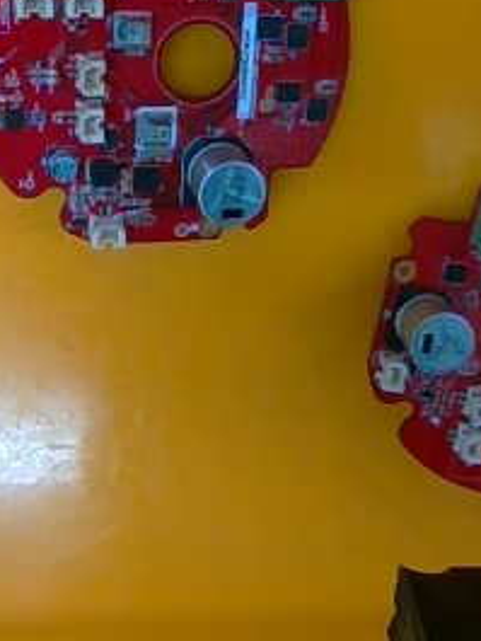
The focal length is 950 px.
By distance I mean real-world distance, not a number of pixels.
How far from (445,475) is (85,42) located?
0.499ft

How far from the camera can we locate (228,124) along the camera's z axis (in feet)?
0.736

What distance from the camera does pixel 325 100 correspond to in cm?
22.7

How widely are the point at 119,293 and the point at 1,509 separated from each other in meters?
0.079

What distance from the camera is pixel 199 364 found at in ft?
0.871

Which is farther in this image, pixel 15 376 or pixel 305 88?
pixel 15 376

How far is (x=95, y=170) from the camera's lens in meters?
0.220

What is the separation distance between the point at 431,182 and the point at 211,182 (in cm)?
6.3

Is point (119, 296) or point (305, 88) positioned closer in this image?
point (305, 88)

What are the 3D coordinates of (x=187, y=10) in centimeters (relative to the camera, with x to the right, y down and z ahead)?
(-1.2, -7.0, 20.8)

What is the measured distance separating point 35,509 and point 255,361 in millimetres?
79

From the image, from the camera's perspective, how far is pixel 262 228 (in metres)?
0.247

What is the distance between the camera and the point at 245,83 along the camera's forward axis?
0.220 m

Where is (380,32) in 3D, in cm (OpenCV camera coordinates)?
(3.4, -6.9, 22.4)

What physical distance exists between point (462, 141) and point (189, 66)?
7.3 centimetres

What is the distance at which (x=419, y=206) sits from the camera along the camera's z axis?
248 millimetres

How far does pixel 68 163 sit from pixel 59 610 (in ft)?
0.501

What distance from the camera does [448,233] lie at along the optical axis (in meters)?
0.247

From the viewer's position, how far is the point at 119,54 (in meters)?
0.207

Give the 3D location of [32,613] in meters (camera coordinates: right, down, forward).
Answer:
(-0.064, 0.088, 0.305)

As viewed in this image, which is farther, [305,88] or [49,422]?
[49,422]
